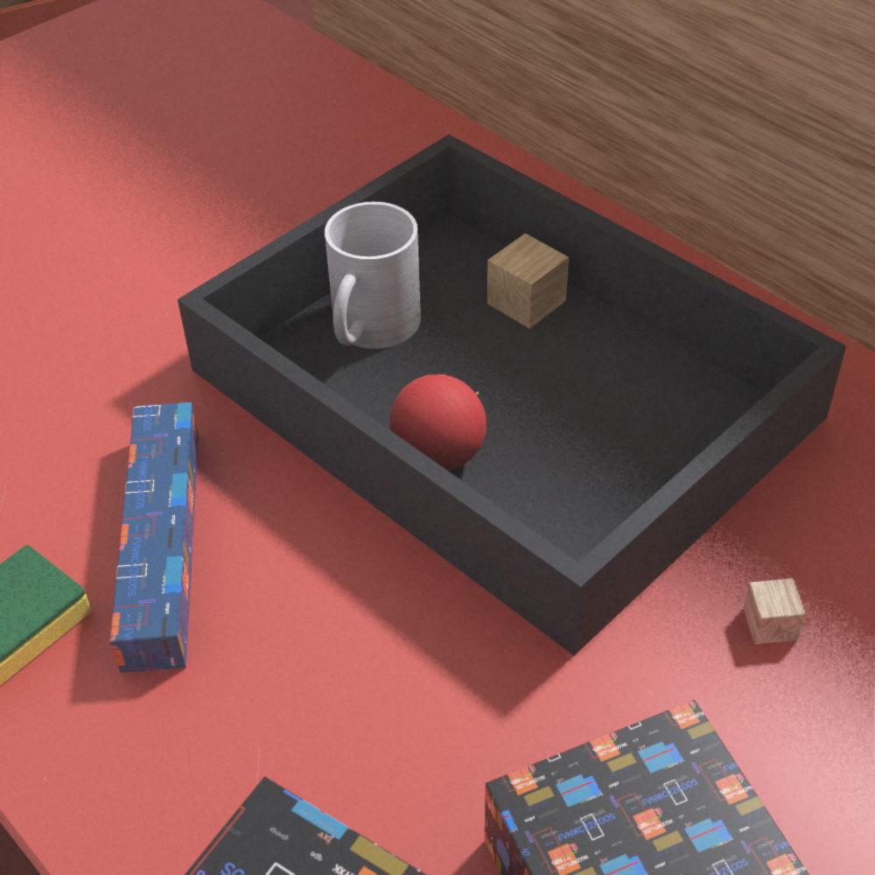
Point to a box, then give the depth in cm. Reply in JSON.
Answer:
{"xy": [157, 541], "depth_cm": 91.2}

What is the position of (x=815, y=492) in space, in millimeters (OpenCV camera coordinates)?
(275, 40, 980)

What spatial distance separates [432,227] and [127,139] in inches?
13.13

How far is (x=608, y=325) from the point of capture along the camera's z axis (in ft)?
3.62

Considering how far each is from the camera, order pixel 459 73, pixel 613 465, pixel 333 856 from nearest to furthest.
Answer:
pixel 333 856 < pixel 613 465 < pixel 459 73

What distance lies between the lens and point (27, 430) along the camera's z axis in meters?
1.04

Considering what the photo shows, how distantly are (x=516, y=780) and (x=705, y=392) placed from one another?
41.1cm

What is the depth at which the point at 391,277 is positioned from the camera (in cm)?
104.1

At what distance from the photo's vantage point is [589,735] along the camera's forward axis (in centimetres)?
84.4

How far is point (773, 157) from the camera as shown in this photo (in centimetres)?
128.7

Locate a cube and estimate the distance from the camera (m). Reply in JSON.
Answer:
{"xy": [527, 280], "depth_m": 1.073}

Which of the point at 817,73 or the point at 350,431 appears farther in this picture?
the point at 817,73

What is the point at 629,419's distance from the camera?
3.378 feet

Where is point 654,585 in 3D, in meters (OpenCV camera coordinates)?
(0.149, 0.102, 0.924)

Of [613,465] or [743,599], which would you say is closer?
[743,599]

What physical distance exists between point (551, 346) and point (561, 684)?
0.32 metres

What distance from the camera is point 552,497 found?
38.46 inches

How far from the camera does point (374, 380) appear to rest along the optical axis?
106.5 centimetres

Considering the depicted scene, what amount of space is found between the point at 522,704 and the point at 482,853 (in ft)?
0.34
